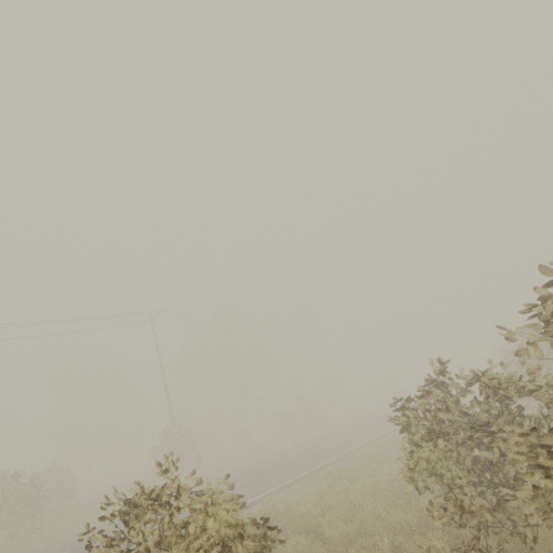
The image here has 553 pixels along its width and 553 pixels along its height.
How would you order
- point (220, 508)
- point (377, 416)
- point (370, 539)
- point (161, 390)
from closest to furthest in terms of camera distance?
point (220, 508), point (370, 539), point (377, 416), point (161, 390)

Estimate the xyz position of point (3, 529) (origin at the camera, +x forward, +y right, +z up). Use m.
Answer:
(18.52, -14.34, -13.43)

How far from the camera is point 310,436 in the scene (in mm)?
31972

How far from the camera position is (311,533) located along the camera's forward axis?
27.5ft

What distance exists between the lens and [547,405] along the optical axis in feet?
18.1

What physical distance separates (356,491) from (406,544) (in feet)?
13.3

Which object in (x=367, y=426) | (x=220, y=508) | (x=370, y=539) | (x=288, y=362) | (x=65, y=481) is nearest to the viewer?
(x=220, y=508)

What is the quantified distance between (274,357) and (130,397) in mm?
18259

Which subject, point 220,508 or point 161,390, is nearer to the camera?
point 220,508

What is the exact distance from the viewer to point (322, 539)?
8.74 m

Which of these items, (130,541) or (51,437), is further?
(51,437)

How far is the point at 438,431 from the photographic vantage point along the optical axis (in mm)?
5930

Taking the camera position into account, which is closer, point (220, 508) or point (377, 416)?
point (220, 508)

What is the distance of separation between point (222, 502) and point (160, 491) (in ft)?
3.83

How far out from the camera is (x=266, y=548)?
4.58 meters
